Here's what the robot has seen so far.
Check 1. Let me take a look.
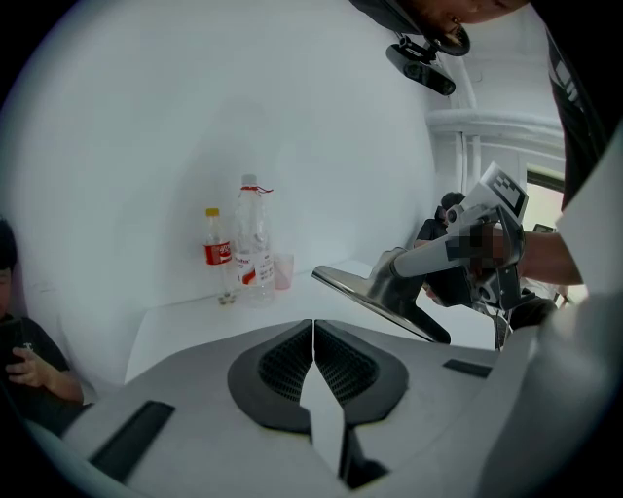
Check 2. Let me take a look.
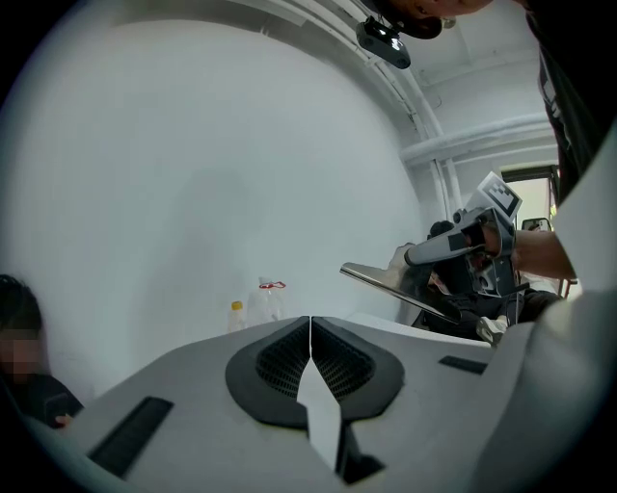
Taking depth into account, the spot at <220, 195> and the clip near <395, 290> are 41cm apart.
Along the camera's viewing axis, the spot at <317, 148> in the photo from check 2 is 47cm out.
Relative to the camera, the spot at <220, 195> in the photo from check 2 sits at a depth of 32cm.
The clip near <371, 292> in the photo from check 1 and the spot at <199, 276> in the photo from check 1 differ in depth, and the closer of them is the clip near <371, 292> in the photo from check 1.
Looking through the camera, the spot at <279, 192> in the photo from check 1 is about 38cm away.
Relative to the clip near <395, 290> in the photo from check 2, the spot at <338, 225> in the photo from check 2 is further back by 36cm.
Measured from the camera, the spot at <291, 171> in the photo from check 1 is 37cm away.
